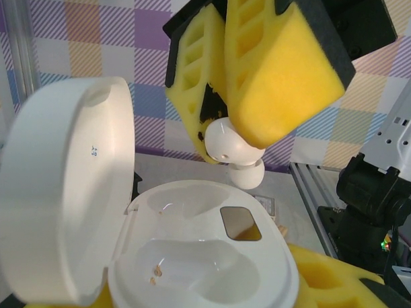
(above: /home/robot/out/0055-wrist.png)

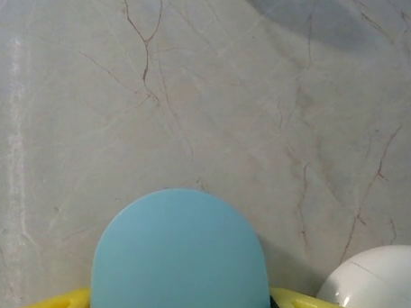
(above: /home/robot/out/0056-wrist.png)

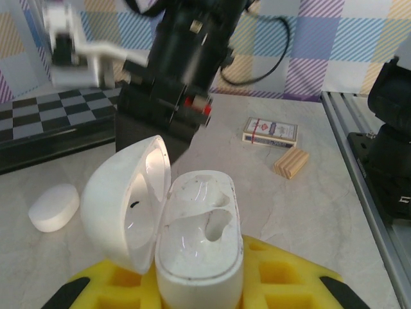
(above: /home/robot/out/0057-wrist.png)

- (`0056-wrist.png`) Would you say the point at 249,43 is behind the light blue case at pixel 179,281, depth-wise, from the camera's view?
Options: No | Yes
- Yes
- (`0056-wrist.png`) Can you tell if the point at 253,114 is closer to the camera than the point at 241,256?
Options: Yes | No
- No
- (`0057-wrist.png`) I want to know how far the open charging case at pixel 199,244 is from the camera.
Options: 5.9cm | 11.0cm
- 5.9cm
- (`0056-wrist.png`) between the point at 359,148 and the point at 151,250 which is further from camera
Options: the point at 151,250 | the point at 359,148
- the point at 359,148
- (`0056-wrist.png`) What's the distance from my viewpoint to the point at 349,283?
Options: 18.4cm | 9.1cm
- 9.1cm
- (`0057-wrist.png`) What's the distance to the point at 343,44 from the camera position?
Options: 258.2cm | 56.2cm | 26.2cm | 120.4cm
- 56.2cm
